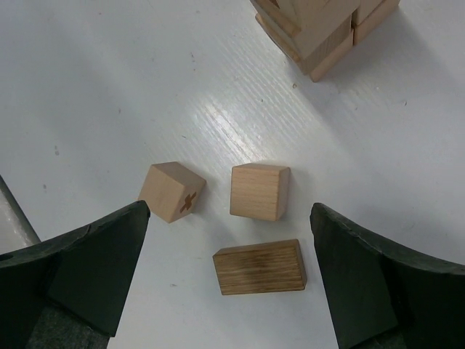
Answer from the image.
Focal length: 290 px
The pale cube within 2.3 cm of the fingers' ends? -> no
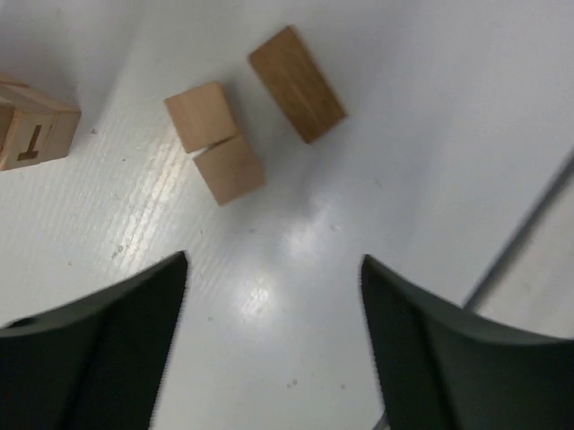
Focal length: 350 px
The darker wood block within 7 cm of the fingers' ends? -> no
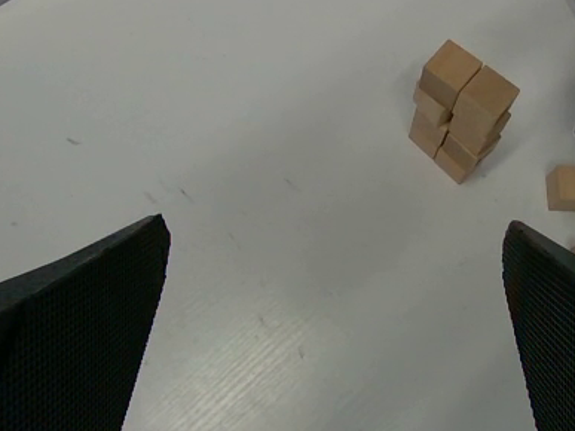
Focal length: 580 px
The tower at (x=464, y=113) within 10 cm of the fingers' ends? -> no
